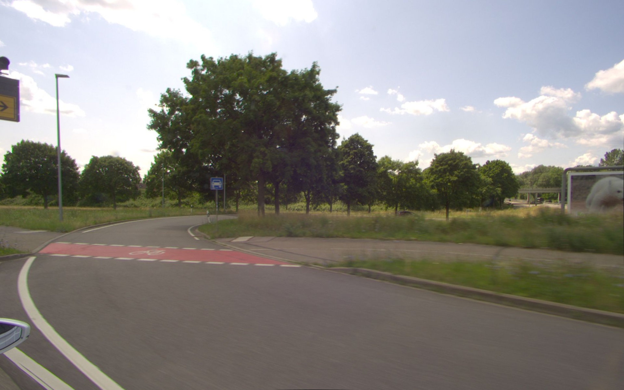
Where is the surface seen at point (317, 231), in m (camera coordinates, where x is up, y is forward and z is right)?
(-1.29, 14.23, 0.22)

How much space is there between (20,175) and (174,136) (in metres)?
50.2

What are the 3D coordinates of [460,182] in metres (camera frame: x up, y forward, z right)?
(3.24, 58.94, 27.35)

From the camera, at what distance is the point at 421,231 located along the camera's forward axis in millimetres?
12415

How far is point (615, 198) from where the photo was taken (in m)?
33.5

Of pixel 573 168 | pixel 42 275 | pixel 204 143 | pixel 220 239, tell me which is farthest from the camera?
pixel 573 168

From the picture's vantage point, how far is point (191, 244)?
523 inches

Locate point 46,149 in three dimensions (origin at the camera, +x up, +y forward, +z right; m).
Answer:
(8.81, 56.69, -47.20)

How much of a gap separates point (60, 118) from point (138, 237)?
10365 mm

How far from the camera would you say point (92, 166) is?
2341 inches

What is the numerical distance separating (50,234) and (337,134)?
19.7 metres

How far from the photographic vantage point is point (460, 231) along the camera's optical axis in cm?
1155

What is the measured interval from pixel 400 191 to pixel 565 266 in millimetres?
50996

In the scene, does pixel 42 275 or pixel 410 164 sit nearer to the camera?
pixel 42 275

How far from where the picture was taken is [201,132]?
23.3m

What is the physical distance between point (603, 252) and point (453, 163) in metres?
52.5

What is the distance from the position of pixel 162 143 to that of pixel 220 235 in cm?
1317

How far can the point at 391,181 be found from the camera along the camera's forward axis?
55.5m

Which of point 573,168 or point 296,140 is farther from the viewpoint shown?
point 573,168

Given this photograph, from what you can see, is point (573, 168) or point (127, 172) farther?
point (127, 172)

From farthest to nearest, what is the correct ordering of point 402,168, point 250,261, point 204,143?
point 402,168 > point 204,143 > point 250,261

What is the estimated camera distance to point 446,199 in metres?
58.1

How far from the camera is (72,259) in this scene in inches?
344
